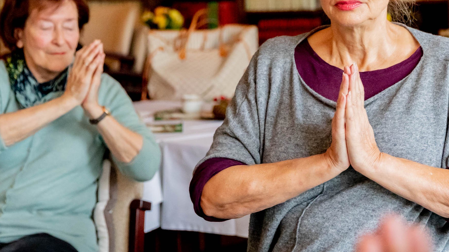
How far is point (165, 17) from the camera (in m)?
4.45
